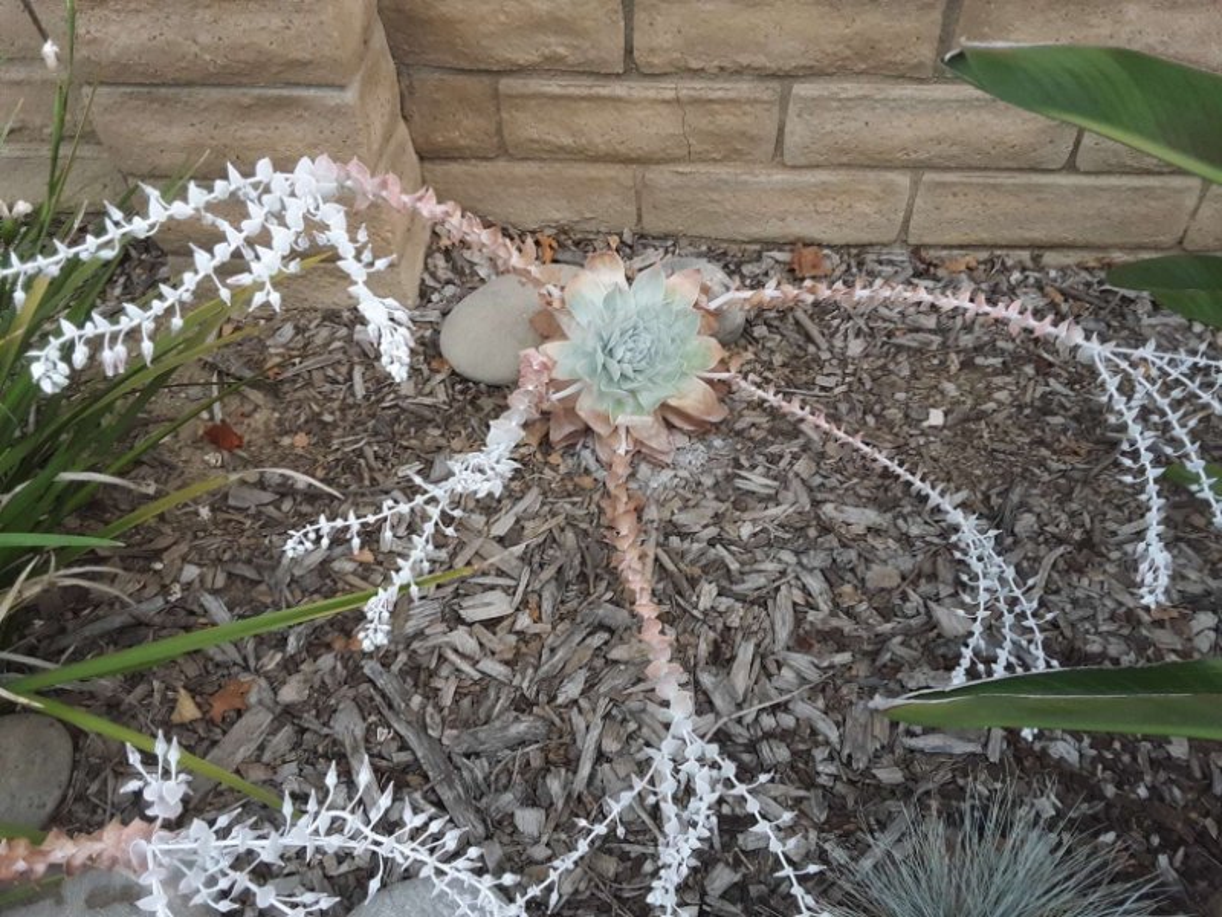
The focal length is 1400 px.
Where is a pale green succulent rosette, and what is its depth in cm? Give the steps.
Location: (636, 350)
Edge pixels: (587, 263), (677, 425)
Apparent size = √((677 − 587)² + (425 − 263)²) = 185 px
True size ≈ 22.3 cm
Depth = focal length × true size ÷ apparent size = 1400 × 22.3 ÷ 185 = 168.8 cm
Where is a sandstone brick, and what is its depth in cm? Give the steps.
Location: (246, 123)
Edge pixels: (100, 135), (396, 107)
Apparent size = √((396 − 100)² + (135 − 107)²) = 297 px
True size ≈ 40.9 cm
Depth = focal length × true size ÷ apparent size = 1400 × 40.9 ÷ 297 = 192.8 cm
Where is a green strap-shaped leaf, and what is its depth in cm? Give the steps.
Location: (147, 746)
Edge pixels: (16, 691), (278, 801)
Apparent size = √((278 − 16)² + (801 − 691)²) = 284 px
True size ≈ 31.2 cm
Depth = focal length × true size ÷ apparent size = 1400 × 31.2 ÷ 284 = 153.8 cm
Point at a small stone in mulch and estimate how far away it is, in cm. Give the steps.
Location: (494, 327)
Edge pixels: (455, 372), (553, 265)
Apparent size = √((553 − 455)² + (372 − 265)²) = 145 px
True size ≈ 21.1 cm
Depth = focal length × true size ÷ apparent size = 1400 × 21.1 ÷ 145 = 203.7 cm
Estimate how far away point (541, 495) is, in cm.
191.9
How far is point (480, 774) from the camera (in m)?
1.704
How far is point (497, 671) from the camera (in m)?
1.773
